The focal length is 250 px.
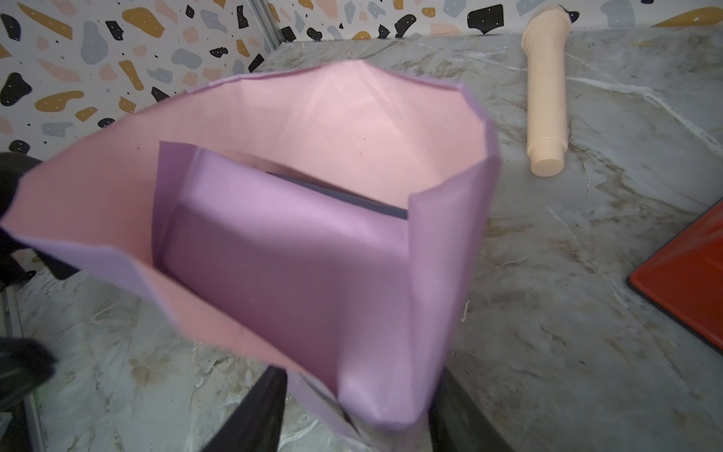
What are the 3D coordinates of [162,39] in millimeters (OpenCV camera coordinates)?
(-401, -358, 525)

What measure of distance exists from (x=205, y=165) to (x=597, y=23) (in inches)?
20.77

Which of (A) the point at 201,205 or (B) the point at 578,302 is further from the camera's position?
(B) the point at 578,302

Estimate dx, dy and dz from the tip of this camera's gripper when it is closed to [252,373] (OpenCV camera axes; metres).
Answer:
(-0.093, 0.076, 0.135)

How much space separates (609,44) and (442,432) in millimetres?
454

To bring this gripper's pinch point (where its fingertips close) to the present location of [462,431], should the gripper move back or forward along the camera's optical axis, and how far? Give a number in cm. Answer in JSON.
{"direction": "back", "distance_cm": 3.1}

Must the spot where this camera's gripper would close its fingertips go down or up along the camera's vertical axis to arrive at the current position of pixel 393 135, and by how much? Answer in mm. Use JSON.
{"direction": "up", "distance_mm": 83}

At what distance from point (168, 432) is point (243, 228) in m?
0.23

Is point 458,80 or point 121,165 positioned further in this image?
point 458,80

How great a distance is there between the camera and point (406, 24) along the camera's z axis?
1.638ft

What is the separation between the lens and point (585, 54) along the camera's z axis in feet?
1.03

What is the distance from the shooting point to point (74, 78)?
449 mm

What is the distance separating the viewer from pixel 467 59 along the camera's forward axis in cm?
38.2

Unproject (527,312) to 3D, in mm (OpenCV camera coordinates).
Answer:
(129, 63, 191)

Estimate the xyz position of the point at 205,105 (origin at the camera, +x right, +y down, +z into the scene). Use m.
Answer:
(-0.077, -0.056, 0.129)

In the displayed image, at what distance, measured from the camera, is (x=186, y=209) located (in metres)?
0.12

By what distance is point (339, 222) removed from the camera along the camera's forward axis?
10.3 centimetres

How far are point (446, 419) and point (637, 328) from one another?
18.8 cm

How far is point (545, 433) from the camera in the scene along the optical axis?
0.509 feet

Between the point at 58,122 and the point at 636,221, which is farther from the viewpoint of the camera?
the point at 58,122

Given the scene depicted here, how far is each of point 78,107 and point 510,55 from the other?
0.73 m

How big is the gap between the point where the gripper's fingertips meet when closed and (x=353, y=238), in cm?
4.5

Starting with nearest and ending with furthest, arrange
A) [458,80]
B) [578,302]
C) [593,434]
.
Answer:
[593,434]
[578,302]
[458,80]

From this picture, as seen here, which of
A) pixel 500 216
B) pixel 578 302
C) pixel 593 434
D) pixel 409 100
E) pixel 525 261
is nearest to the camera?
pixel 409 100

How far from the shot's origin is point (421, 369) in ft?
0.23

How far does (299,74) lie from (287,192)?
4.7 centimetres

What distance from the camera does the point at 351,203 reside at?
0.352 feet
